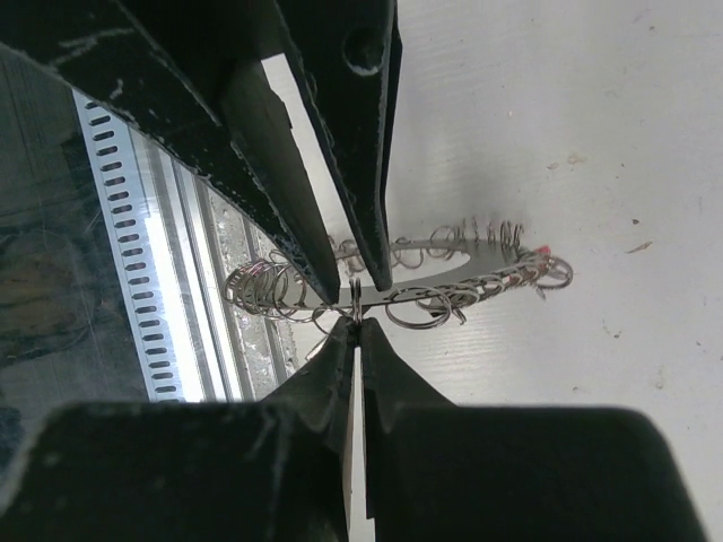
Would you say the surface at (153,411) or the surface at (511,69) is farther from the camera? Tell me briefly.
The surface at (511,69), I'd say.
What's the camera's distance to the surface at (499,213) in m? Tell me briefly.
Maybe 0.280 m.
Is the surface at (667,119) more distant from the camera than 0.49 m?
No
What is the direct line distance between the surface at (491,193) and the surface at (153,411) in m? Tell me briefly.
Looks like 0.271 m.
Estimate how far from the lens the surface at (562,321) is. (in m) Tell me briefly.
Looks like 0.283 m.
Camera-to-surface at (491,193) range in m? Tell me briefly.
It's 0.279 m away.
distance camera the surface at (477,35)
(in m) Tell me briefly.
I'd say 0.267 m.
